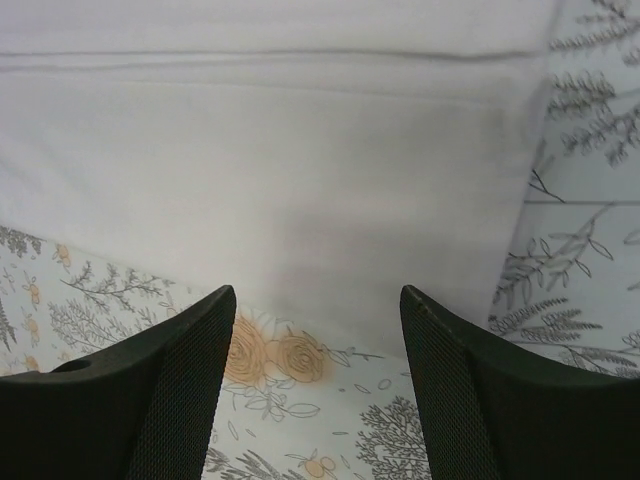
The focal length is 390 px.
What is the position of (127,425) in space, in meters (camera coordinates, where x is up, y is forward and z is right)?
(-0.032, 0.068, -0.034)

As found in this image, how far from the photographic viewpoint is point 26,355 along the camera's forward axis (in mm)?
335

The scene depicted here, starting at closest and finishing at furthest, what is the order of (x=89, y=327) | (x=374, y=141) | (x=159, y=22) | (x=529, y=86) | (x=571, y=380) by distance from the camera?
1. (x=571, y=380)
2. (x=529, y=86)
3. (x=374, y=141)
4. (x=159, y=22)
5. (x=89, y=327)

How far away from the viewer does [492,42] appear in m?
0.130

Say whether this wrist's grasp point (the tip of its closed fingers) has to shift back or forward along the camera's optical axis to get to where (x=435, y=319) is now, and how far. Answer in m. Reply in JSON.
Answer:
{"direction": "back", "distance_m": 0.042}

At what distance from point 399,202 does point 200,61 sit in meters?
0.115

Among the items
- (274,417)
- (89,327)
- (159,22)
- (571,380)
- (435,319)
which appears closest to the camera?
(571,380)

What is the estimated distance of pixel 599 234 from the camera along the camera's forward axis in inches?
5.08

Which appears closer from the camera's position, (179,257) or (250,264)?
(250,264)

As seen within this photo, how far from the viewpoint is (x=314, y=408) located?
0.203 metres

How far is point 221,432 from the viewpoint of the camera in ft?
0.794

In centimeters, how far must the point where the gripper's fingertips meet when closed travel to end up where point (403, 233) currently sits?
4.3

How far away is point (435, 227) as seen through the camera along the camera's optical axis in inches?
6.02

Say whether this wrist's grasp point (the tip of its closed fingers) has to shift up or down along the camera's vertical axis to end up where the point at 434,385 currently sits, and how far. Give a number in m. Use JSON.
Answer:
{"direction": "down", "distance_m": 0.019}

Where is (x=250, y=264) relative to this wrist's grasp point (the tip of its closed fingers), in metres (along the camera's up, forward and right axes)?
(0.009, 0.050, -0.034)

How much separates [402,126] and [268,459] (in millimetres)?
198

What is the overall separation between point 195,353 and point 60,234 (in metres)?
0.224

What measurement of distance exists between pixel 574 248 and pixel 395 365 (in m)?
0.086

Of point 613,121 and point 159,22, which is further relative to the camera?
point 159,22

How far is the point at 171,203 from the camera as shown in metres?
0.214

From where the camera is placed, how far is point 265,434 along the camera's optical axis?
0.224 metres

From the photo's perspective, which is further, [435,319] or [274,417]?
[274,417]

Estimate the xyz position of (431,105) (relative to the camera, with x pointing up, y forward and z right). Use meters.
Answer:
(0.051, 0.143, 0.041)

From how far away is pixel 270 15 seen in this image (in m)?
0.162

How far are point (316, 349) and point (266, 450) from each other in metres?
0.082

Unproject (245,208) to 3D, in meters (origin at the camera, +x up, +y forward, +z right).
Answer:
(0.018, 0.192, -0.036)
